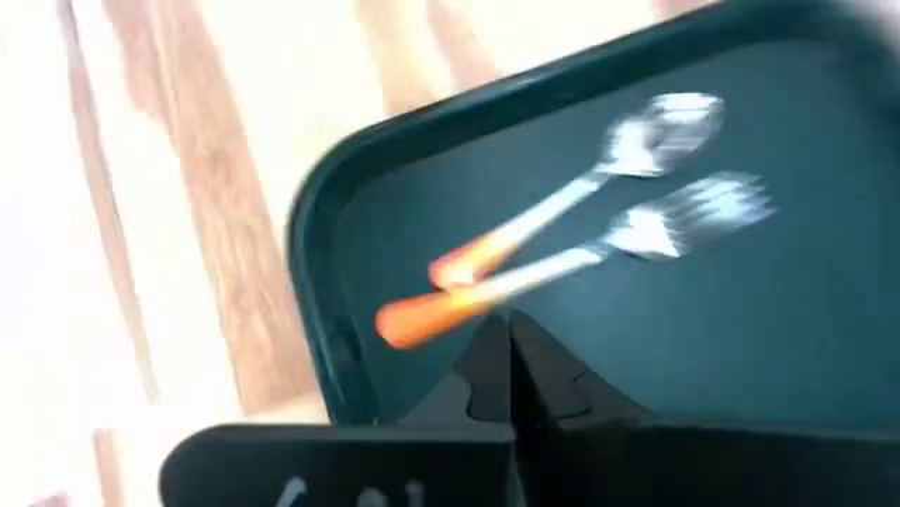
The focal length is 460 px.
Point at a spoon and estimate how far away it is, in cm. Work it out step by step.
Position in the image: (667, 131)
Edges: (436, 285), (718, 97)
Span in pixels = √((718 - 436)² + (285 - 97)²) = 339 px
Physical span ≈ 21.2 cm
Distance = focal length × physical span / span in pixels = 460 × 21.2 / 339 = 28.8 cm
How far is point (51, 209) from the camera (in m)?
0.321
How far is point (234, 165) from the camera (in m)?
0.315
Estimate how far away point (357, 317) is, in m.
0.274
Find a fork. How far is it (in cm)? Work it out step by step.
Position in the image: (657, 231)
Edges: (385, 339), (763, 189)
Span in pixels = √((763 - 385)² + (339 - 189)²) = 407 px
Physical span ≈ 24.1 cm
Distance = focal length × physical span / span in pixels = 460 × 24.1 / 407 = 27.2 cm
